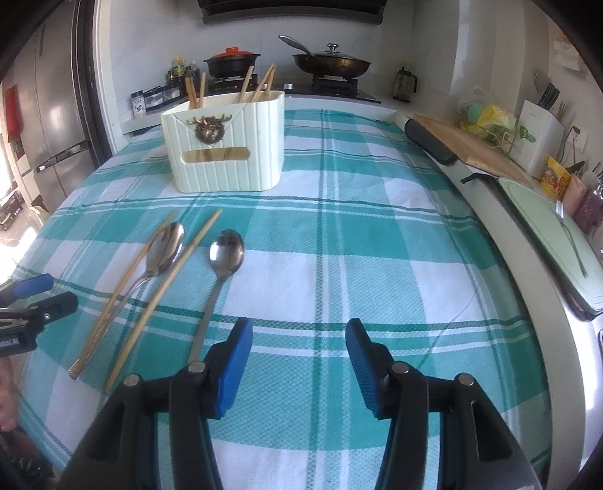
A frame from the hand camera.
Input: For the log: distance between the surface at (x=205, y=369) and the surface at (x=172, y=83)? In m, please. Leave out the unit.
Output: 1.214
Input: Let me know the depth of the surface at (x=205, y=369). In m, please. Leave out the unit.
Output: 0.073
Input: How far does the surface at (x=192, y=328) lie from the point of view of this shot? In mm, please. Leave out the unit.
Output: 170
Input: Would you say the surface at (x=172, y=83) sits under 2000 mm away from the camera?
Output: Yes.
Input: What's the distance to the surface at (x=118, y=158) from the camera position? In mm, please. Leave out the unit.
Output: 453
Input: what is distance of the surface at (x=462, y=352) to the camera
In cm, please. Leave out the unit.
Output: 15.4
